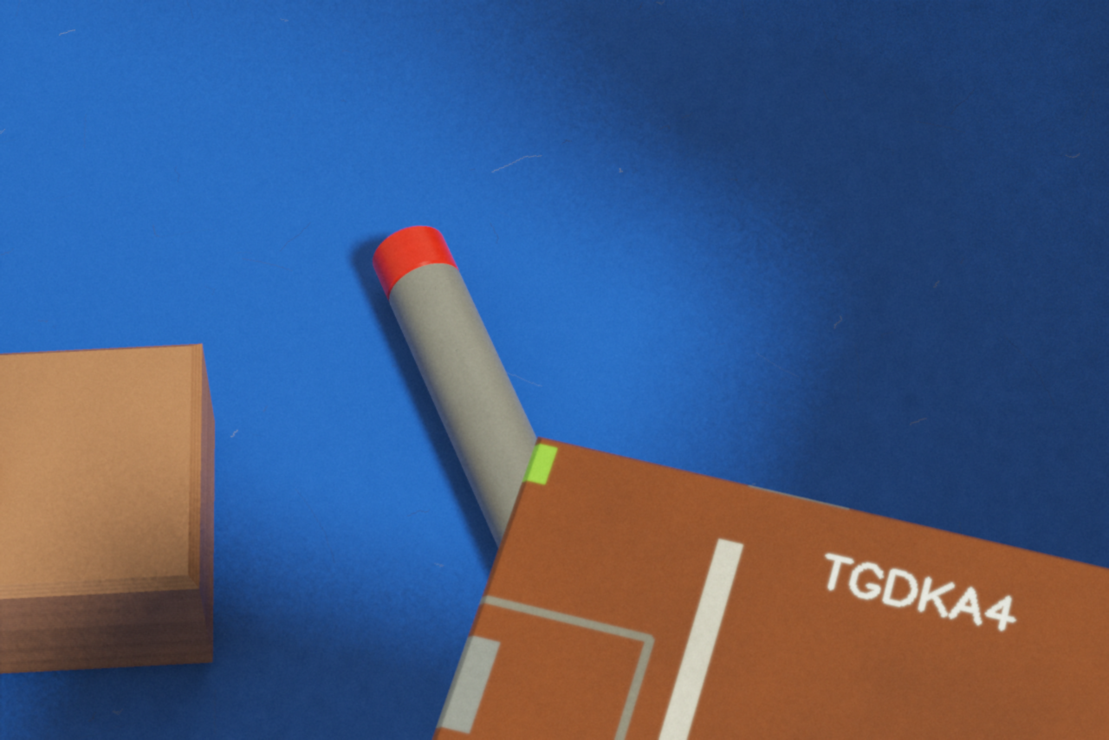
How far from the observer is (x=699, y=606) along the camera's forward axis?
400mm

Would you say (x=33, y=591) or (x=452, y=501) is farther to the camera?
(x=452, y=501)

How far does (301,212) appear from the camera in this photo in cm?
65.6

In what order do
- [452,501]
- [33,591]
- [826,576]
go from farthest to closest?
[452,501] → [33,591] → [826,576]

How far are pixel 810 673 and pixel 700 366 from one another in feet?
0.79

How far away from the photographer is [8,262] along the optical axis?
2.126 ft

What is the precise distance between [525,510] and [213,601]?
0.20 meters

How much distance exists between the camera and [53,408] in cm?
58.7

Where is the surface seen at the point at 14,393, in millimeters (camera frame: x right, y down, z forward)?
(-107, 5, 589)

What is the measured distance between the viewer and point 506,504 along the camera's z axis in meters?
0.59

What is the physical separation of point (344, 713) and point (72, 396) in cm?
8.2

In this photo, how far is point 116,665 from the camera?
58.5 cm

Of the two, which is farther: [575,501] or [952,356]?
[952,356]

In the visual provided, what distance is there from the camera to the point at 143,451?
58.1 centimetres

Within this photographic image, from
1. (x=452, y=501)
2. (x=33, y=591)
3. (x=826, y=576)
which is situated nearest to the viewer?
(x=826, y=576)

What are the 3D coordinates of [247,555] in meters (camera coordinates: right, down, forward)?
(-0.062, 0.037, 0.603)

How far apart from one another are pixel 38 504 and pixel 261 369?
0.241ft

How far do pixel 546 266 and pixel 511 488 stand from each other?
0.232 ft

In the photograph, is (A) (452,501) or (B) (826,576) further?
(A) (452,501)

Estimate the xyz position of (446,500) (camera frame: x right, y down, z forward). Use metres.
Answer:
(-0.022, 0.027, 0.611)

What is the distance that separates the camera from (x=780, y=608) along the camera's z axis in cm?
40.0

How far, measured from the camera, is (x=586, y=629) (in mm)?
398

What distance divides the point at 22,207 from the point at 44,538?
0.372ft
